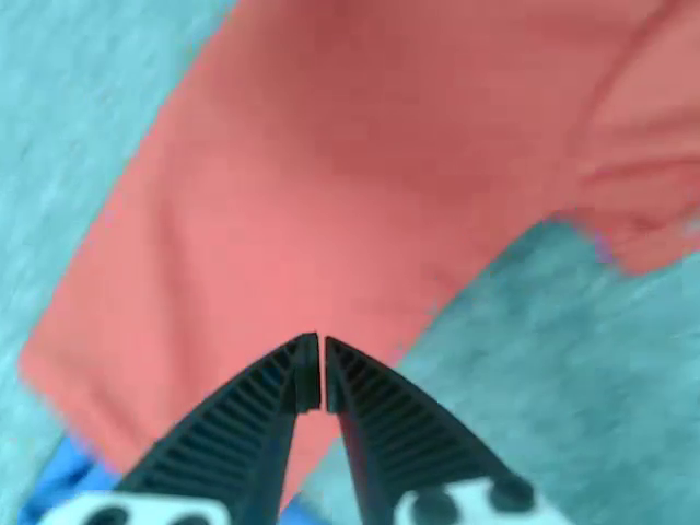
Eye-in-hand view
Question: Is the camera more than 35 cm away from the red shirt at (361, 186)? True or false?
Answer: false

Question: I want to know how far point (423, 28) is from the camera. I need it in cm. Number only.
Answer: 19.4

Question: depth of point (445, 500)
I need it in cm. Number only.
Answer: 7.4

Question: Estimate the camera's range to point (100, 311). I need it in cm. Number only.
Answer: 23.7

